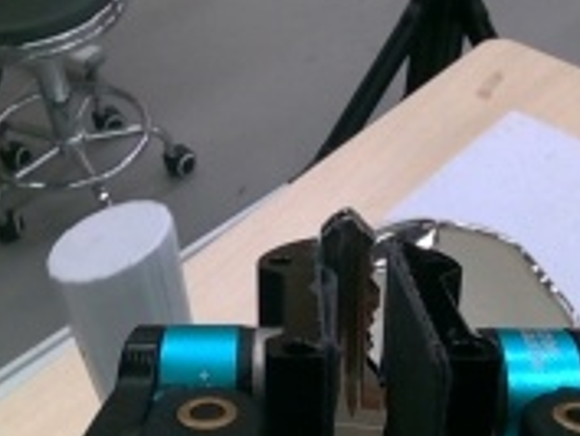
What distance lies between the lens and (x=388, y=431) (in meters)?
0.103

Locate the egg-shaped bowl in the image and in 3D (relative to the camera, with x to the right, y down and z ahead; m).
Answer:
(493,283), at (0.092, 0.030, 0.323)

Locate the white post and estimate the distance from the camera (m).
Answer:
[116,283], 0.101 m

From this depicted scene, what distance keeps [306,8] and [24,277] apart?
1.064m

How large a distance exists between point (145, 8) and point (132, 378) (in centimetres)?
198.3

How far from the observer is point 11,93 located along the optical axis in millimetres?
1664

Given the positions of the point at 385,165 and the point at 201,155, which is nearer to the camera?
the point at 385,165

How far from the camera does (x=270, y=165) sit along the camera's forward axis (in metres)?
1.495

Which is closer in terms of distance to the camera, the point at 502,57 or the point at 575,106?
the point at 575,106

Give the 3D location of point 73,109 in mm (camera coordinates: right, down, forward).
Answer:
(-413, -204, 1370)

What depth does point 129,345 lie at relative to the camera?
0.089m

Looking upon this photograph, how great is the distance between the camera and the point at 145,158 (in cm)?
150.4

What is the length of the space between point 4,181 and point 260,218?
0.911 m

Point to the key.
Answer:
[345,306]

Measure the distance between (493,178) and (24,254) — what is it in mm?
1054

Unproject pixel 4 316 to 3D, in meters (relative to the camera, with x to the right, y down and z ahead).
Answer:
(-0.498, 0.172, 1.227)

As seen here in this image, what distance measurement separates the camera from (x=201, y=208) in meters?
1.407

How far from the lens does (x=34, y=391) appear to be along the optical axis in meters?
0.400

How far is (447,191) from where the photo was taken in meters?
0.488
